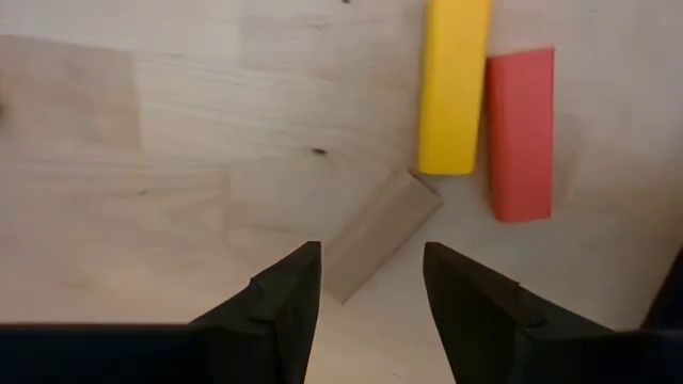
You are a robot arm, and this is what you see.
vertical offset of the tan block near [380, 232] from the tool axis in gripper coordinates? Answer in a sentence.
For the arm to point straight at the tan block near [380, 232], its up/down shift in the tool frame is 2.6 centimeters down.
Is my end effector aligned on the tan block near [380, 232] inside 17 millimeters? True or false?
False.
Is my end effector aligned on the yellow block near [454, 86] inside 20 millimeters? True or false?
False.
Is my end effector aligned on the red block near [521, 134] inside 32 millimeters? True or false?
False.
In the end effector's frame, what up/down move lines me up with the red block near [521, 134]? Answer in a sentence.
The gripper's vertical error to the red block near [521, 134], expressed in its own frame, is 2.7 centimeters up.
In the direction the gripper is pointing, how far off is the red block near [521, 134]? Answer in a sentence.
The fingertips would come level with the red block near [521, 134] after a forward move of 5.1 centimeters.
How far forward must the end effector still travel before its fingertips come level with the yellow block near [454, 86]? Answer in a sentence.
Looking down the gripper's axis, the fingertips are behind the yellow block near [454, 86] by 5.1 centimeters.
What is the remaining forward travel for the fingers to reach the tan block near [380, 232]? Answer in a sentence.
The tan block near [380, 232] lies ahead of the gripper tips, along the gripper axis, by 6.4 centimeters.
